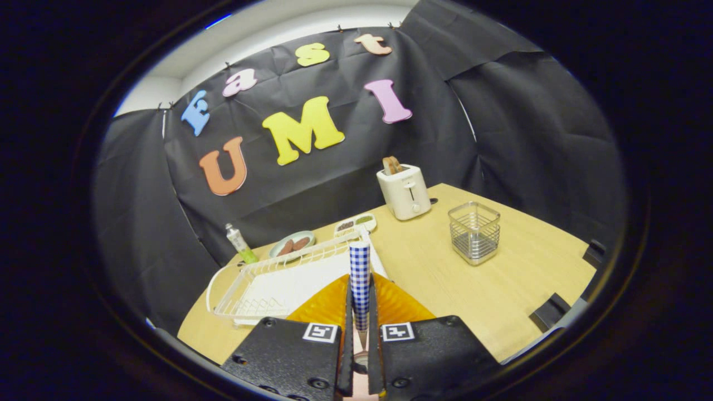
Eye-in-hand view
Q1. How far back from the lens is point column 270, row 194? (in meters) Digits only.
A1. 0.808

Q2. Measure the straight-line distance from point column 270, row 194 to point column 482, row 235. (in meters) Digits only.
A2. 0.871

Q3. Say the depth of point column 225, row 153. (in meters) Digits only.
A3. 0.713

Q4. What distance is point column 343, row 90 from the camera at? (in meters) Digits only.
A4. 0.721

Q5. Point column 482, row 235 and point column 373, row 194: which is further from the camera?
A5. point column 373, row 194

